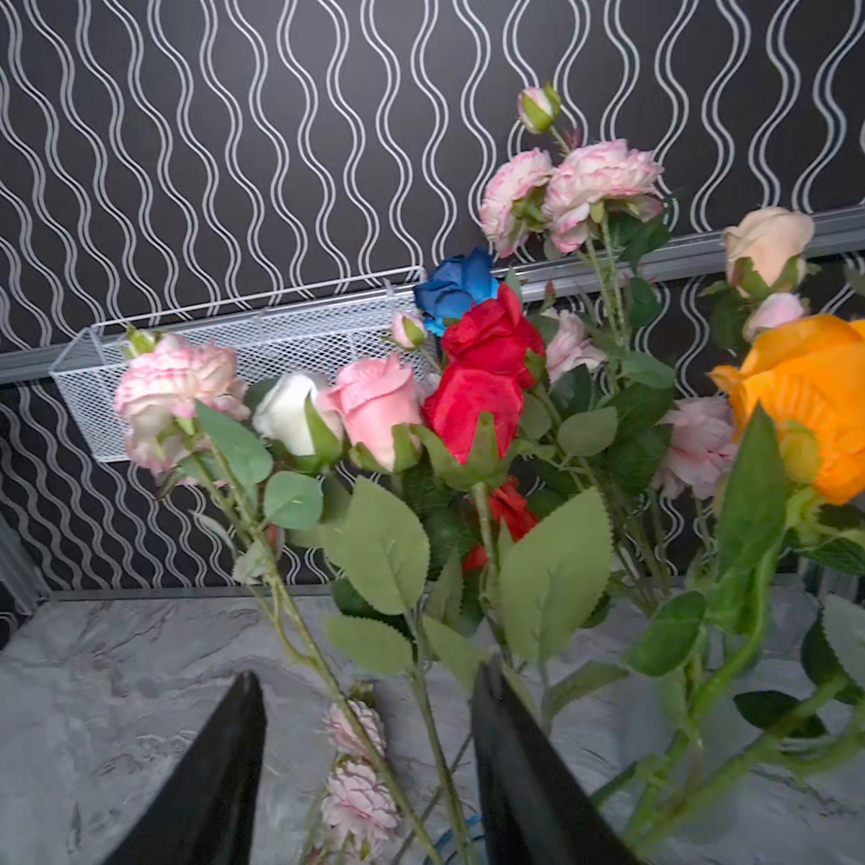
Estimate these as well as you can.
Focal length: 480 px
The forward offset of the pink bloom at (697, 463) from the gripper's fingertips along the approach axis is 21.5 centimetres.
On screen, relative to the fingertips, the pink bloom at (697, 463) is higher.
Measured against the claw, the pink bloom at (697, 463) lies right.
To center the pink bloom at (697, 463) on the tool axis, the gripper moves 22.7 centimetres to the right and 8.4 centimetres down.
